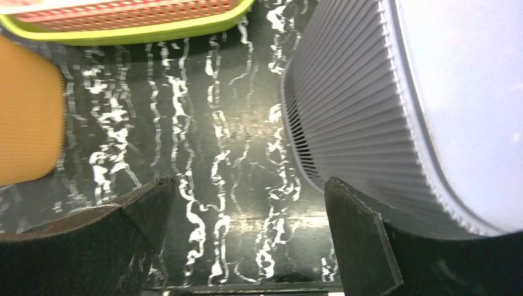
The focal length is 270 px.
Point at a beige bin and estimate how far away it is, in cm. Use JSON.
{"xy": [31, 98], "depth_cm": 35.8}
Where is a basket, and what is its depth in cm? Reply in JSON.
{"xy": [97, 15], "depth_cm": 32.2}
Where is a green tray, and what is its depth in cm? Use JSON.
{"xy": [213, 24], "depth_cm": 34.6}
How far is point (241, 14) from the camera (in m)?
0.351
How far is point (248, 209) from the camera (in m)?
0.413
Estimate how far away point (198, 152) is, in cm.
41.6
